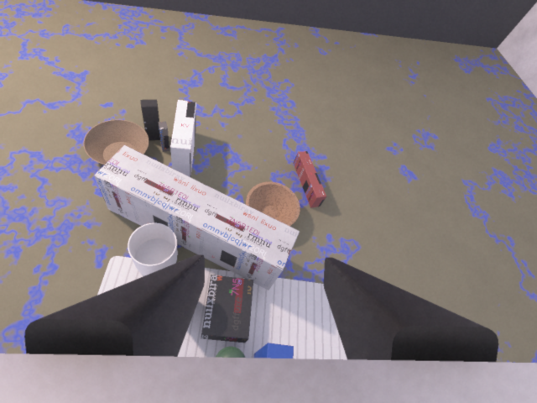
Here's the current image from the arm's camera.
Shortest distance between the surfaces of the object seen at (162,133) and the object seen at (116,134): 18 millimeters
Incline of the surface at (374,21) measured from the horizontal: 90 deg
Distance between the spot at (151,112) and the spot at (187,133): 71 millimeters
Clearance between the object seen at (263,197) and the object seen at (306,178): 30 millimeters
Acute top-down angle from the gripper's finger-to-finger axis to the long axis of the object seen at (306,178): 73 deg
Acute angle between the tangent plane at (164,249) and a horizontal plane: 0 deg
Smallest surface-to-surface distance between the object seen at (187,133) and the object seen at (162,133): 11 millimeters
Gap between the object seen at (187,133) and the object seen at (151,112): 26 millimeters
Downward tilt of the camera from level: 56 deg
